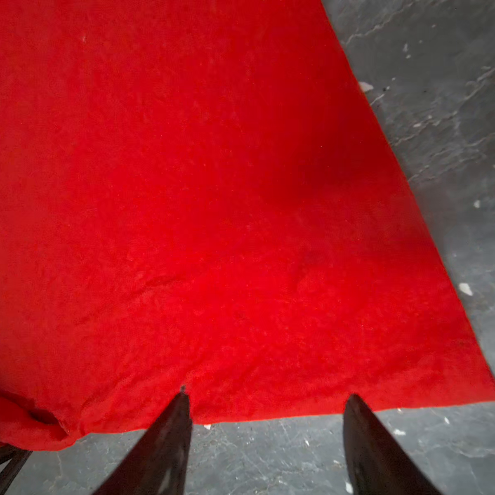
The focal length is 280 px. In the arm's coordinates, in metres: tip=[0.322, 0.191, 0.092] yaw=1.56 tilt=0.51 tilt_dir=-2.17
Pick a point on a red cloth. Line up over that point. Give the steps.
Red cloth: pixel (157, 224)
Spot straight below the gripper: (323, 312)
Gap right in the picture ≈ -0.124 m
Gap up in the picture ≈ 0.045 m
Picture right, in the arm's axes = (cos(yaw), sin(yaw)) = (cos(1.56), sin(1.56)) = (0.011, 1.000)
Picture up, in the arm's axes = (-sin(yaw), cos(yaw)) = (-1.000, 0.011)
Move = gap right · picture right + gap up · picture up = -0.124 · (0.011, 1.000) + 0.045 · (-1.000, 0.011) = (-0.046, -0.124) m
Target = tip + move = (0.322, 0.191) + (-0.046, -0.124) = (0.276, 0.067) m
Length of the move = √((-0.046)² + (-0.124)²) = 0.132 m
Lined up before moving (within 0.02 m)? 0.132 ≥ 0.02, so no
